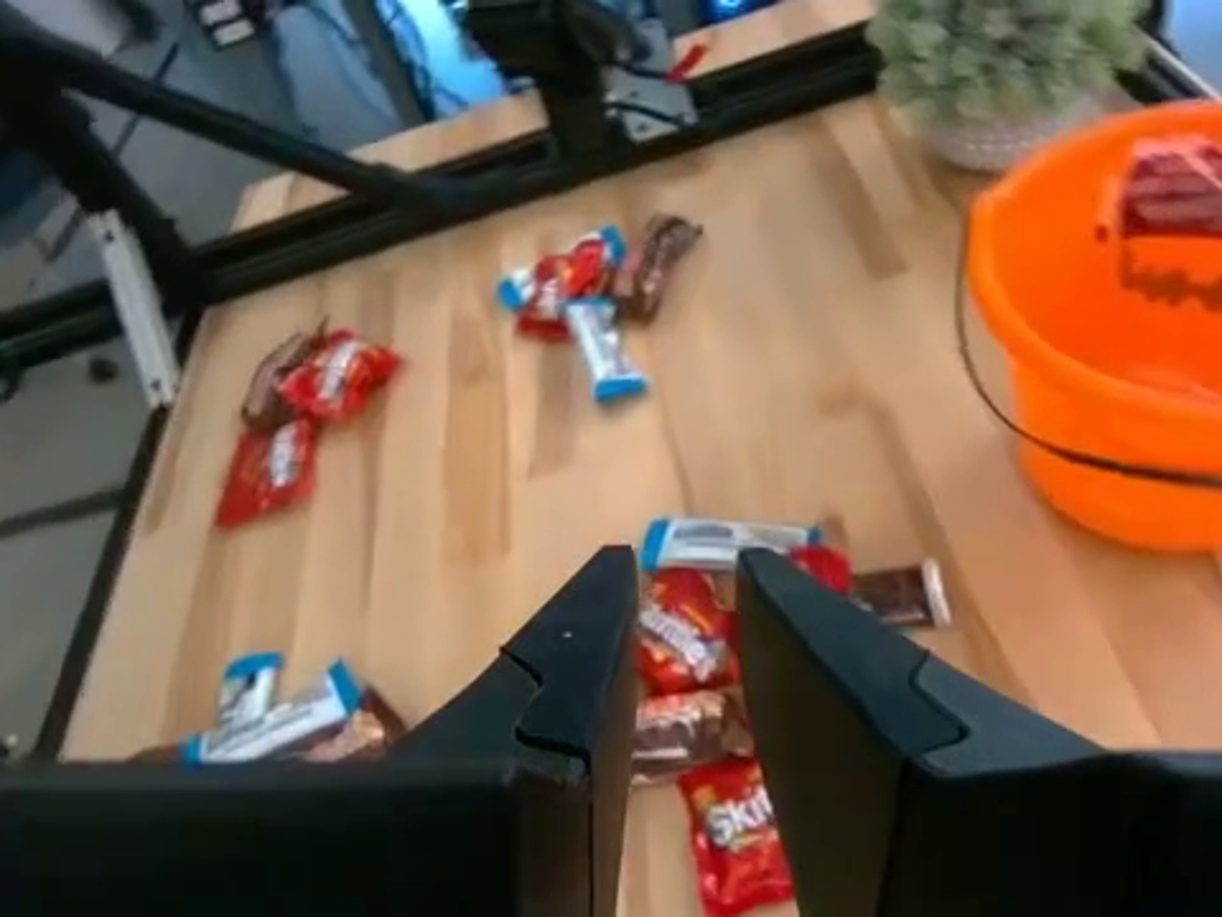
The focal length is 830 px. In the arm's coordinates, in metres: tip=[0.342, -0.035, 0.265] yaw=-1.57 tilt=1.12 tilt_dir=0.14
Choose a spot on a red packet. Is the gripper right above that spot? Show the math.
Red packet: at (1205, 184)
Spot straight below the gripper: below the image
Gap right in the image ≈ 0.200 m
Gap up in the image ≈ 0.260 m
Image right, in the arm's axes = (cos(yaw), sin(yaw)) = (cos(-1.57), sin(-1.57)) = (0.001, -1.000)
Image up, in the arm's axes = (-sin(yaw), cos(yaw)) = (1.000, 0.001)
Move = gap right · image right + gap up · image up = 0.200 · (0.001, -1.000) + 0.260 · (1.000, 0.001) = (0.260, -0.200) m
Goal = tip + move = (0.342, -0.035) + (0.260, -0.200) = (0.602, -0.235) m
Distance to move = √(0.260² + (-0.200)²) = 0.328 m
Lined up (within 0.02 m)? 0.328 ≥ 0.02, so no
